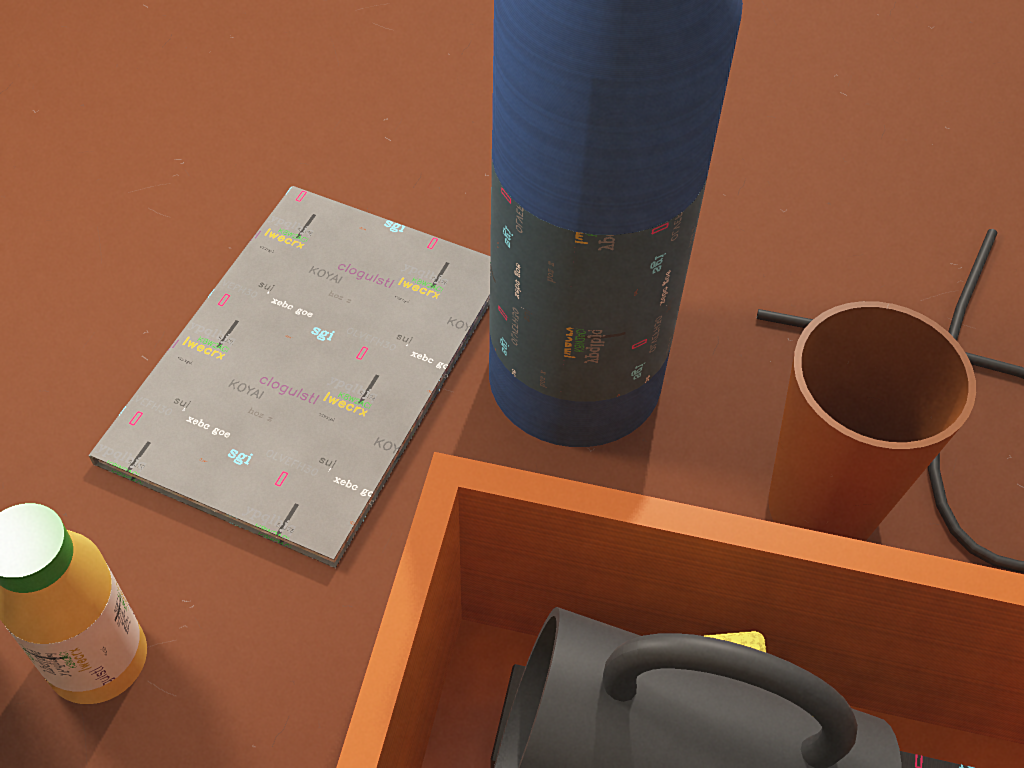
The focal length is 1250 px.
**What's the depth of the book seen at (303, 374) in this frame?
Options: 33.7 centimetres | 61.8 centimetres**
61.8 centimetres

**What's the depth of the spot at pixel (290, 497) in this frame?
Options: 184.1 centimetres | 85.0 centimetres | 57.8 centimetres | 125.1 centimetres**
57.8 centimetres

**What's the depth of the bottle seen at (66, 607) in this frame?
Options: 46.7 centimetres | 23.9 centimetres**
46.7 centimetres

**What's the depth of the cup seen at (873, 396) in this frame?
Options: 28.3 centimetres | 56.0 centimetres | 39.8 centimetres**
56.0 centimetres

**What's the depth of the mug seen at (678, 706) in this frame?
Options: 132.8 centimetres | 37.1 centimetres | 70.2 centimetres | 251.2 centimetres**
37.1 centimetres

